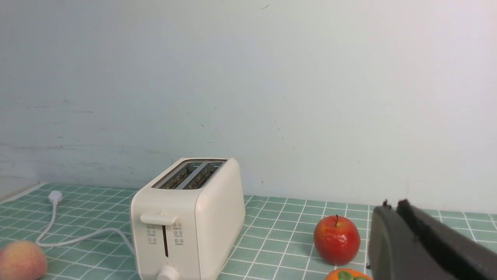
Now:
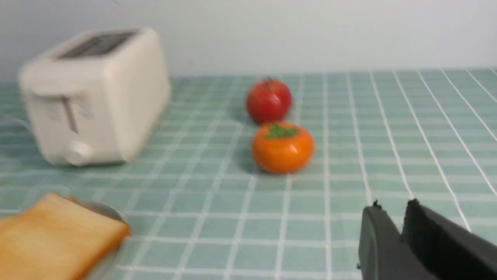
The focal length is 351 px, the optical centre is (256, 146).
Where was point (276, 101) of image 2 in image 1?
[344, 241]
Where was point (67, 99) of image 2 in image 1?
[166, 226]
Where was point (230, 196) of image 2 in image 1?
out of view
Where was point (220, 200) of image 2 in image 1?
out of view
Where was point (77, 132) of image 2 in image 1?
[169, 256]
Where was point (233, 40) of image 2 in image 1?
[304, 172]
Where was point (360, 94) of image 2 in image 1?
hidden
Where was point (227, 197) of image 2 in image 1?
out of view
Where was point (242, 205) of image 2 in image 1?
out of view
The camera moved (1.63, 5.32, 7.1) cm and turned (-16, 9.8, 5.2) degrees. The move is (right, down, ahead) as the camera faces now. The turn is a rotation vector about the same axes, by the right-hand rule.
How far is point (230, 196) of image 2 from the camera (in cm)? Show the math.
Match in image 1: out of view, so can't triangulate
Depth ≈ 45.3 cm
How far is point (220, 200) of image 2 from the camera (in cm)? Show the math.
Match in image 1: out of view, so can't triangulate
Depth ≈ 44.7 cm
